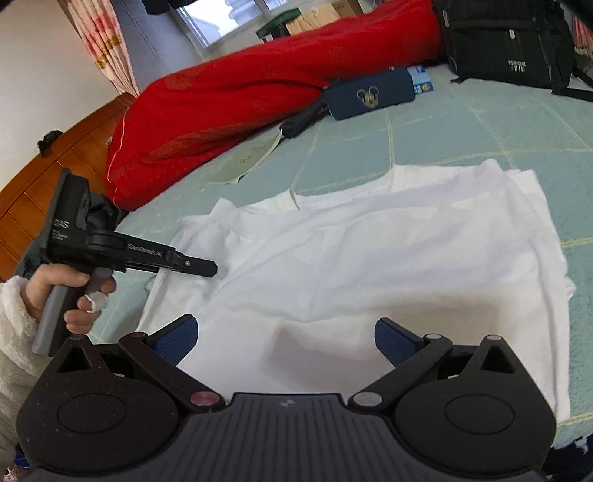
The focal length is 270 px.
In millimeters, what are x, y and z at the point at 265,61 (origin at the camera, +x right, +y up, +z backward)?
(-61, 553, -647)

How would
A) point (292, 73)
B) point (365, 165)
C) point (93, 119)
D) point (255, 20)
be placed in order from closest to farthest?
1. point (365, 165)
2. point (292, 73)
3. point (93, 119)
4. point (255, 20)

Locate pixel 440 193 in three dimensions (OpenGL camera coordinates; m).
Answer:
(0.151, 0.060, -0.236)

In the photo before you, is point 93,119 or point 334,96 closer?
point 334,96

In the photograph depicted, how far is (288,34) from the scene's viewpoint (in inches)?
57.08

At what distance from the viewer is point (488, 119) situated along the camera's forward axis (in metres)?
0.300

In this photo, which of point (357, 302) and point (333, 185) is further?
point (333, 185)

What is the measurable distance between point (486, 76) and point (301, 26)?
1523 millimetres

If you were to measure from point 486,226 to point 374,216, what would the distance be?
0.111 metres

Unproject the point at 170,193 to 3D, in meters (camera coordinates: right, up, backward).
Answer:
(-0.373, 0.197, -0.821)

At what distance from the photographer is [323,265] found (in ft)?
0.840

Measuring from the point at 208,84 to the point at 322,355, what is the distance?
93.1cm

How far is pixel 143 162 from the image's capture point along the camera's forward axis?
2.906ft

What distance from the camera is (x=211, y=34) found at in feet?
6.672

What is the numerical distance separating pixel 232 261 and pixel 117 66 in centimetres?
183.5

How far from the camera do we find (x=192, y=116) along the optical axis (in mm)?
814

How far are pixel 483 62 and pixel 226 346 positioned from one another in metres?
0.720

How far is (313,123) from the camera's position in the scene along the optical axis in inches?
24.16

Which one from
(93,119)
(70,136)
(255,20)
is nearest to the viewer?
(70,136)

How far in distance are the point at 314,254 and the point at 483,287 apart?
0.520ft

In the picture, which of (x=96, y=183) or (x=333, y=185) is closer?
(x=333, y=185)

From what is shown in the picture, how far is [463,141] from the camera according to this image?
0.294 metres

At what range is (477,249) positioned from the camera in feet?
0.579
